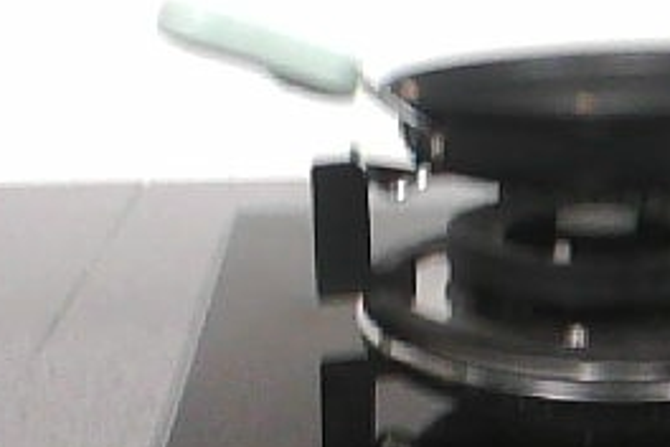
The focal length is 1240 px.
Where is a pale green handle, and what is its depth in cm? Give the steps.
Pixel: (323, 69)
Endpoints: (158, 15), (361, 83)
Span in the image = √((361 - 158)² + (83 - 15)²) = 214 px
Physical span ≈ 6.4 cm
Distance from the camera = focal length × physical span / span in the image = 1240 × 6.4 / 214 = 37.1 cm
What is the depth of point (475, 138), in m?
0.381
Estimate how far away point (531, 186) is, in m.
0.381
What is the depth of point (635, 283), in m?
0.409
